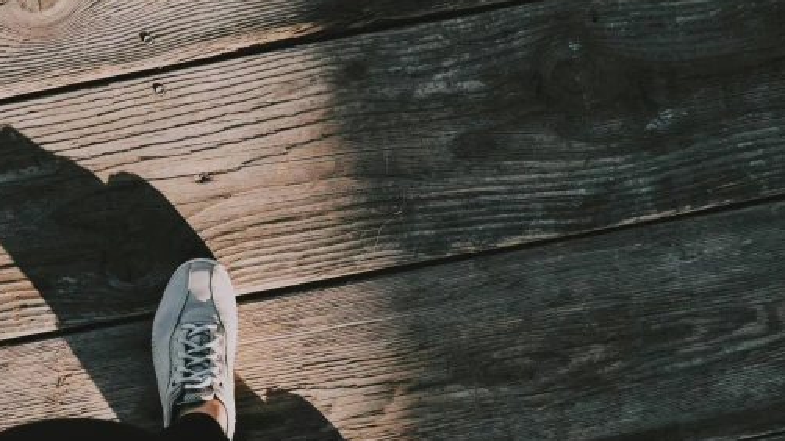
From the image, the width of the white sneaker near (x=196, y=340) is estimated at 108 mm.
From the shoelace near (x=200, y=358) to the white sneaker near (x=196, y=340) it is 25 mm.
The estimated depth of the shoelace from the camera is 1193 mm.
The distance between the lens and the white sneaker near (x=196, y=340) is 1191 mm.
